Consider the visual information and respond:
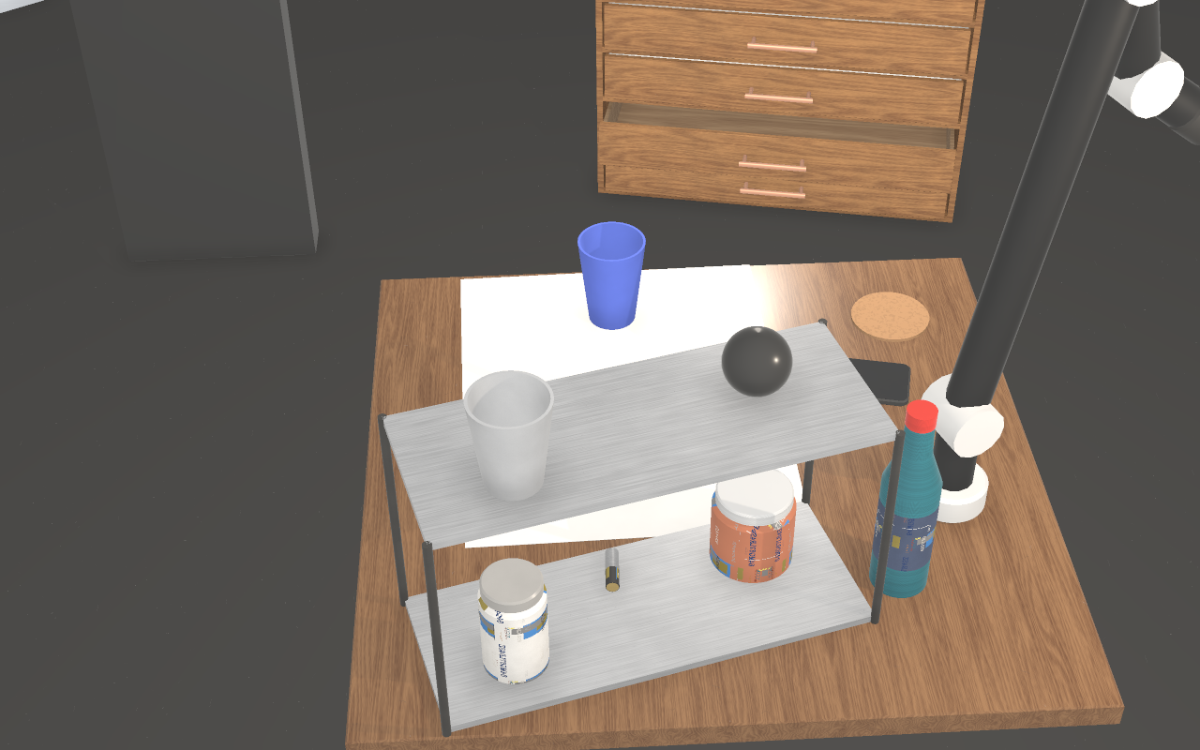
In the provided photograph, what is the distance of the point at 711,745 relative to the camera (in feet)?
8.567

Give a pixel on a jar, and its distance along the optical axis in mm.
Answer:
(753, 526), 1717 mm

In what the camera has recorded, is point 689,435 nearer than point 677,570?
Yes

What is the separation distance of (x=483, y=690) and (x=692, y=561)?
27.1cm

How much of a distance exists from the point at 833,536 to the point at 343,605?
1.230 metres

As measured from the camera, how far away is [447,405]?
1612 millimetres

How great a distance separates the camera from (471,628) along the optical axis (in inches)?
67.97

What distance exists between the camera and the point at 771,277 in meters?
2.189

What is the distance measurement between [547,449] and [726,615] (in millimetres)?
303

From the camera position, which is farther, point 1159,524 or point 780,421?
point 1159,524

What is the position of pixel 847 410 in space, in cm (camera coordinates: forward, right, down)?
(160.1, 23.1, 3.3)

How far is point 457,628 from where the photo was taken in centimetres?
172.7

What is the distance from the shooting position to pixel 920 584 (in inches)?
69.30

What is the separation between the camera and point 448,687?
1668 millimetres

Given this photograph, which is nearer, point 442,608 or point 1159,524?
point 442,608

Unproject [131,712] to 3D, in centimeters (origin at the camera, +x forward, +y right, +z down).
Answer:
(267.2, -73.0, 52.6)

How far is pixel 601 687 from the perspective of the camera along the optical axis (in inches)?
65.64

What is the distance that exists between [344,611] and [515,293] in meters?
0.883
